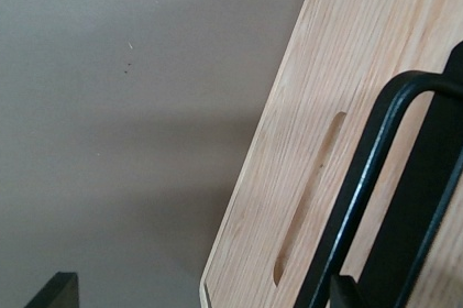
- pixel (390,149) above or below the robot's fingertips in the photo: above
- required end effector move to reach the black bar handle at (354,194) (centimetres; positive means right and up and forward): 5.8, 2.6, 0.0
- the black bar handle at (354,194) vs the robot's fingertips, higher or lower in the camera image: higher
